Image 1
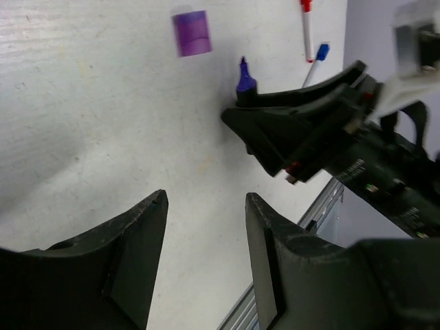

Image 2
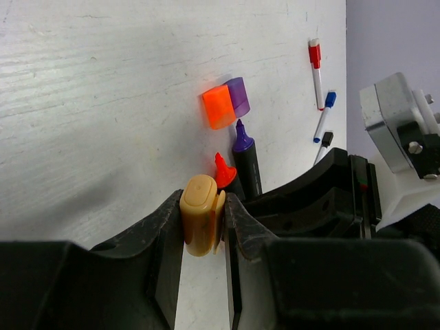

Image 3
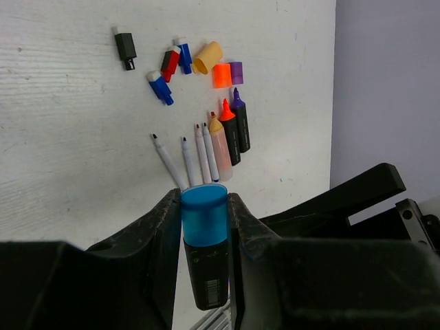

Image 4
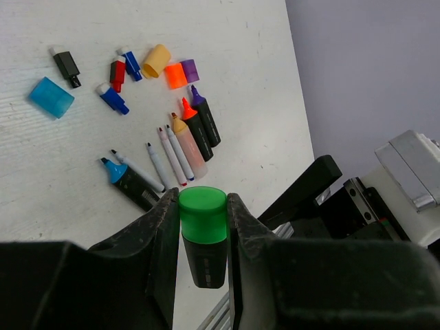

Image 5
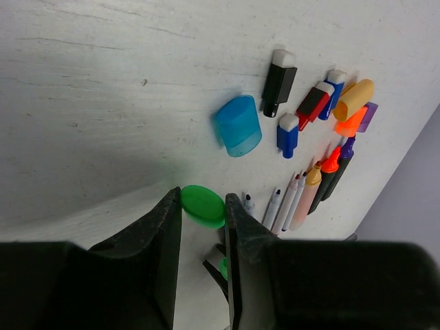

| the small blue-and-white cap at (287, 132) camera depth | 20.1 centimetres. |
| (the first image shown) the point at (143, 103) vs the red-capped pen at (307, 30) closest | The point at (143, 103). |
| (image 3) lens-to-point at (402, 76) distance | 61.8 centimetres. |
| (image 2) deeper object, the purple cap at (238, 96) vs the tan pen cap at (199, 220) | The purple cap. |
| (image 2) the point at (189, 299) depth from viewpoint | 23.8 centimetres. |
